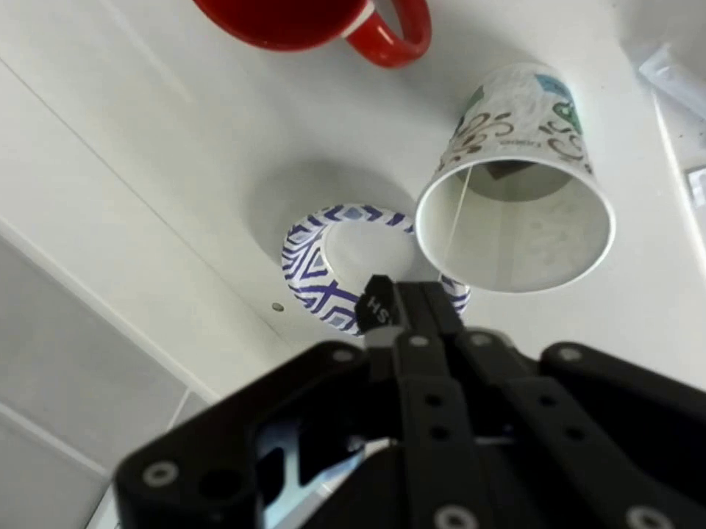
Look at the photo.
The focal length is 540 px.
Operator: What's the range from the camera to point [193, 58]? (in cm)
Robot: Roughly 36.2 centimeters.
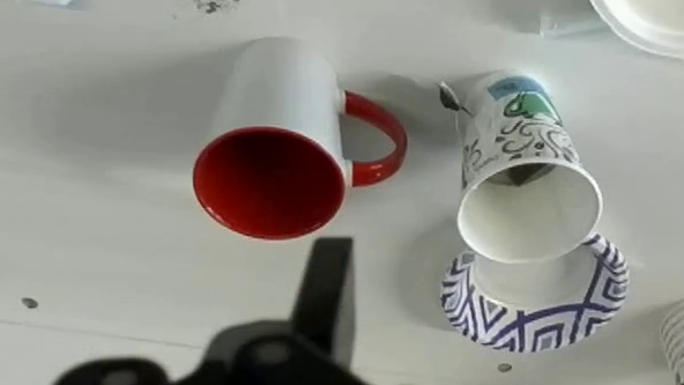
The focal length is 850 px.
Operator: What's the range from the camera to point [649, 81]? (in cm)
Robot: Roughly 56.8 centimeters.
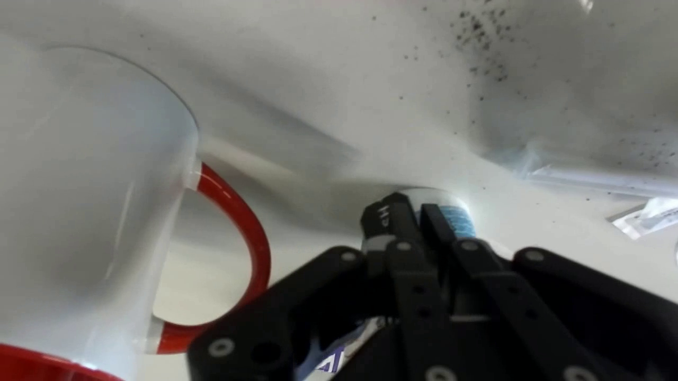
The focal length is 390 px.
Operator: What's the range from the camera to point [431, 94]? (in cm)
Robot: Roughly 15.5 centimeters.
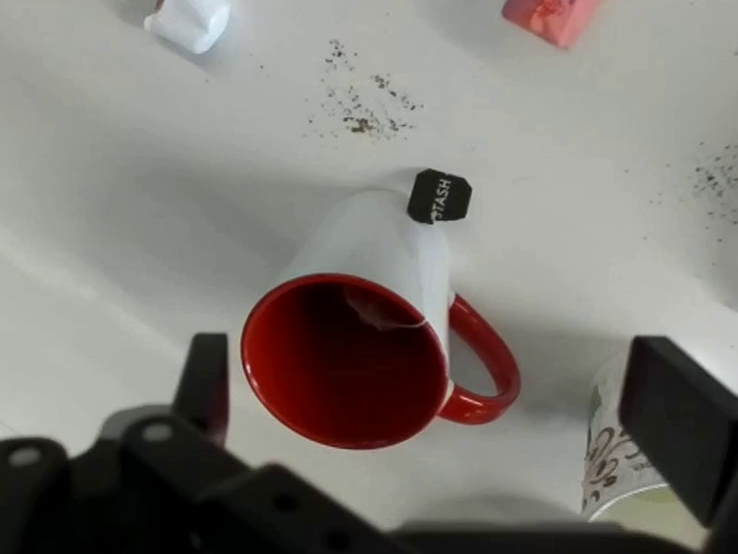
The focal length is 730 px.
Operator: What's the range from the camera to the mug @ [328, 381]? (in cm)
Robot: Roughly 34.5 centimeters.
